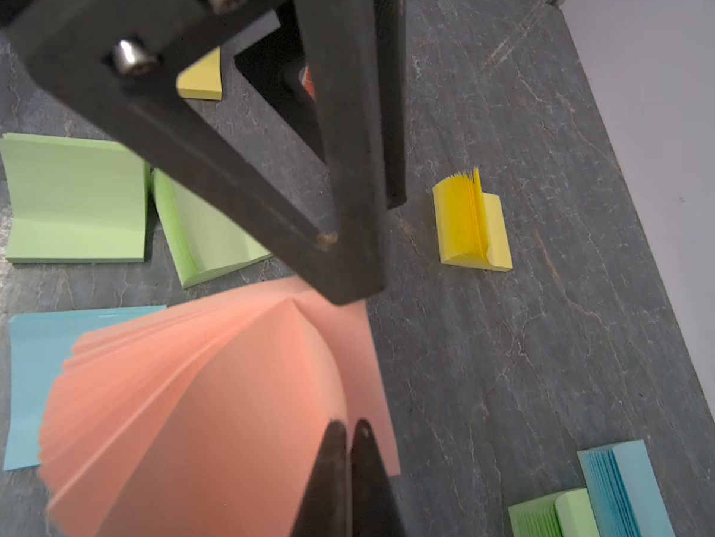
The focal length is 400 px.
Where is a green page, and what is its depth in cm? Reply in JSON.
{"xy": [76, 181], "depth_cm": 26.0}
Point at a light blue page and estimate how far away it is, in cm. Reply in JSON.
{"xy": [44, 335], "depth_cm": 23.6}
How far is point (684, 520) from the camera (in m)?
0.372
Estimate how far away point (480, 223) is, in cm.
36.0
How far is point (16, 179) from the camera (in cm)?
24.8
